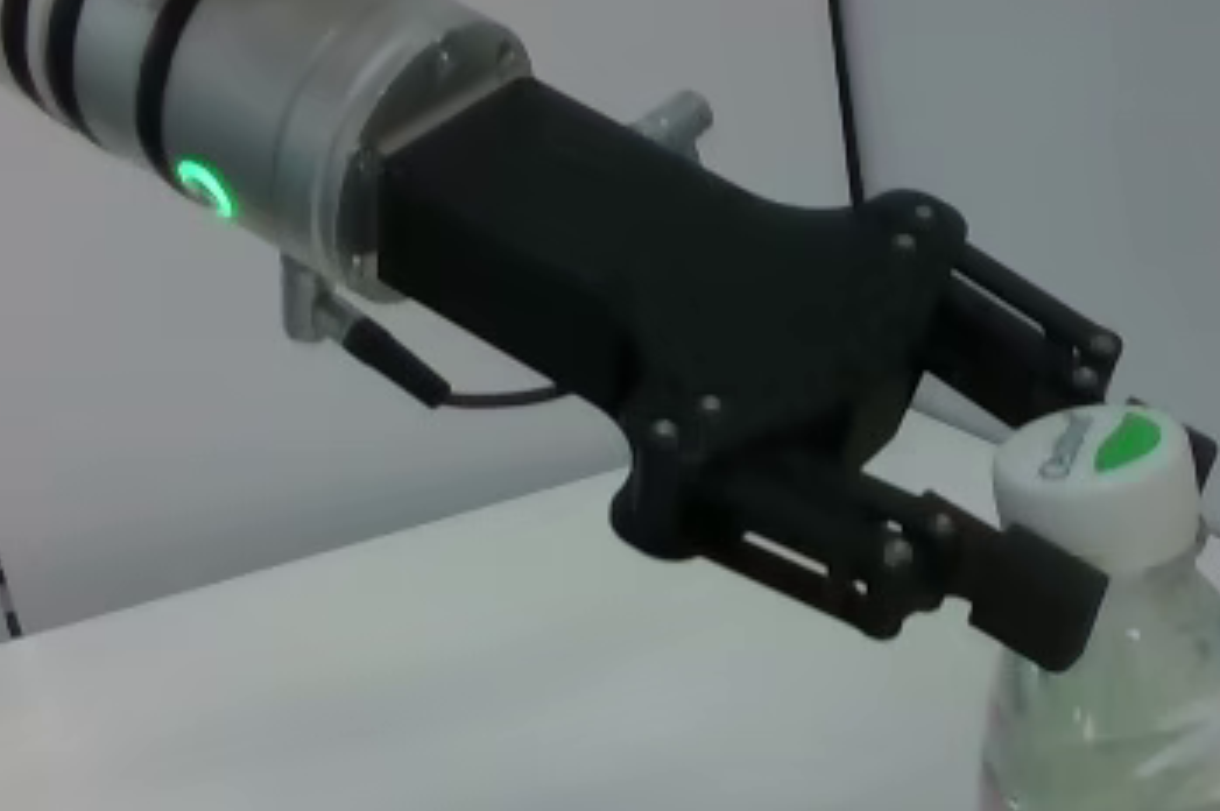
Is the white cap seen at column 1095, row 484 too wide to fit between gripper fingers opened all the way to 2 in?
No

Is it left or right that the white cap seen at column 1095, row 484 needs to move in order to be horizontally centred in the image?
Left

